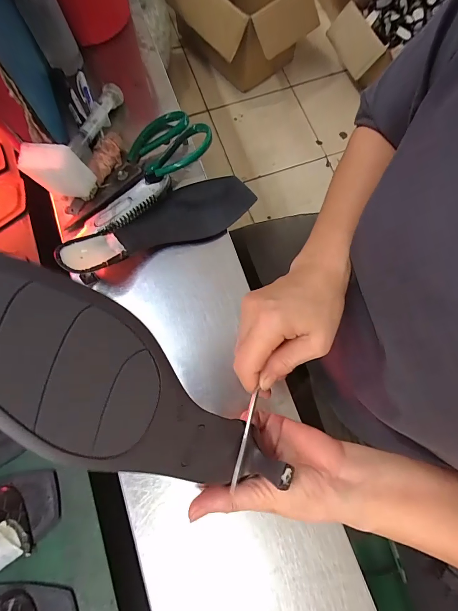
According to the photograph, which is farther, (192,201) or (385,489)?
(192,201)

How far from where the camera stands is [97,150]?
410mm

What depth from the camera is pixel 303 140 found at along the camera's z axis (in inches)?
56.76

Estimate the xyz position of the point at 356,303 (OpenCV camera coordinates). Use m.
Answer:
(0.117, -0.002, 0.295)

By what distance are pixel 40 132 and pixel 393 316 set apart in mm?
393

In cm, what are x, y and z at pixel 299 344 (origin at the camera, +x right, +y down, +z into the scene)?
(5.7, 3.1, 26.0)

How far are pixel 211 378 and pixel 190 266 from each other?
0.137 meters

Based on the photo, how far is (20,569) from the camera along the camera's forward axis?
322 millimetres

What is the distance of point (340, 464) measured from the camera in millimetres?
249

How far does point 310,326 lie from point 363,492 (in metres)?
0.129

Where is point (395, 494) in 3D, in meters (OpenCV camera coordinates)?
(0.126, 0.143, 0.245)

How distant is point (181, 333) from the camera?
0.367 m

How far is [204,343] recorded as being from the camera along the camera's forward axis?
365mm

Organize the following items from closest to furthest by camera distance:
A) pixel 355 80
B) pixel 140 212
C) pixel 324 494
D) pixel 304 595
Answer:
1. pixel 324 494
2. pixel 304 595
3. pixel 140 212
4. pixel 355 80

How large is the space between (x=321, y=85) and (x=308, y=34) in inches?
8.04

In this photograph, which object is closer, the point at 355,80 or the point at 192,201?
the point at 192,201

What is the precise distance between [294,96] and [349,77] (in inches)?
9.85

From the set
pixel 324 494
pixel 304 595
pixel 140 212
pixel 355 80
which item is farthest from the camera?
pixel 355 80

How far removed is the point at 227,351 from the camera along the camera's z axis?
1.194ft

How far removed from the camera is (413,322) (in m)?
0.214

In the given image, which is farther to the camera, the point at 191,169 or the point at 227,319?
the point at 191,169

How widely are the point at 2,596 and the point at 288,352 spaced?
1.210 ft

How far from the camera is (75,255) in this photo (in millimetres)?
347
